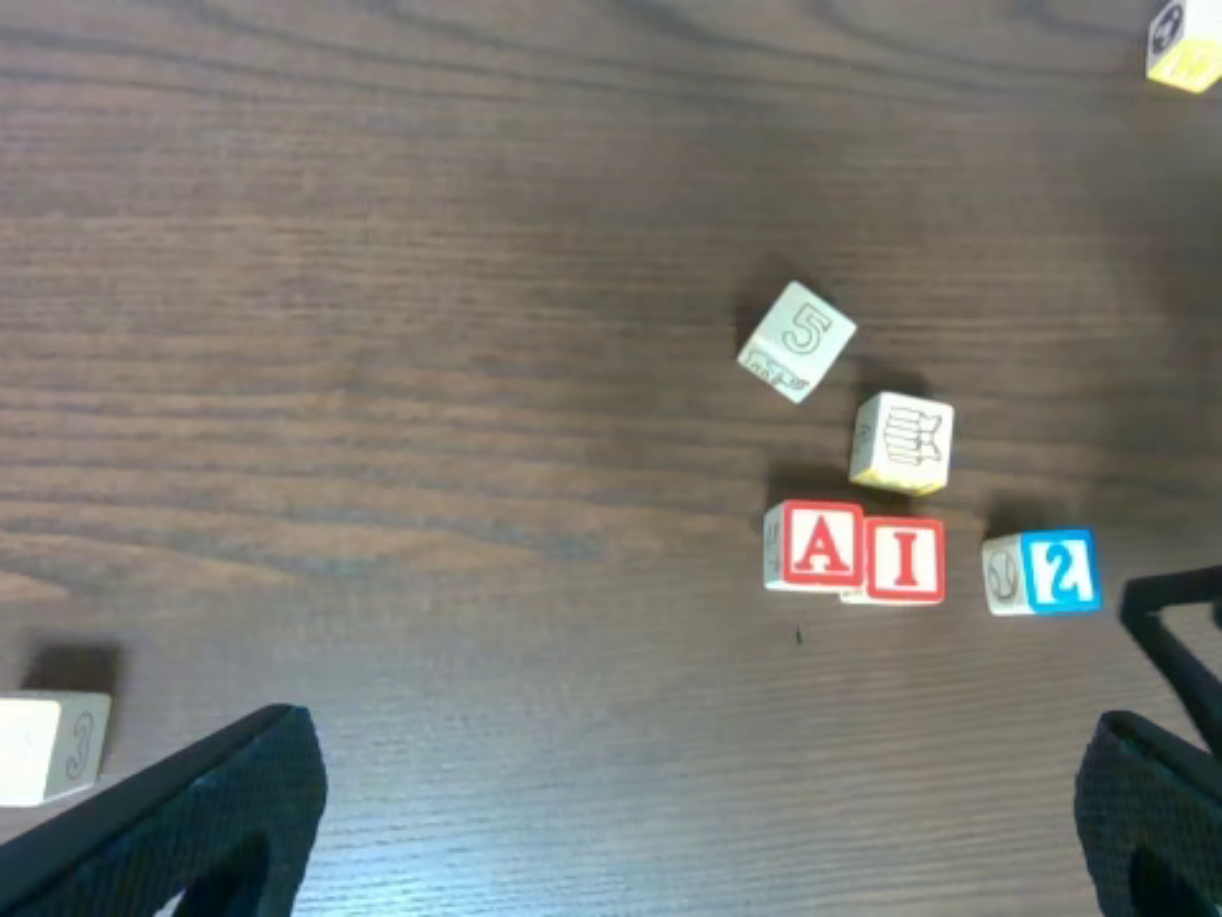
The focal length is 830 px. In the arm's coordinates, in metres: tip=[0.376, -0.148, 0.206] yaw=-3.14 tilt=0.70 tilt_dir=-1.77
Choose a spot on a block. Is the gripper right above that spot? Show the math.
Block: pixel (21, 739)
Where the gripper would land: (591, 684)
Error right in the image ≈ -0.169 m
Error up in the image ≈ -0.017 m
Image right, in the arm's axes = (cos(yaw), sin(yaw)) = (cos(-3.14), sin(-3.14)) = (-1.000, -0.002)
Image up, in the arm's axes = (-sin(yaw), cos(yaw)) = (0.002, -1.000)
Move = error right × image right + error up × image up = -0.169 × (-1.000, -0.002) + (-0.017) × (0.002, -1.000) = (0.169, 0.017) m
Target = tip + move = (0.376, -0.148) + (0.169, 0.017) = (0.545, -0.131) m
Distance to move = √(0.169² + 0.017²) = 0.170 m
Lined up (within 0.02 m)? 0.170 ≥ 0.02, so no
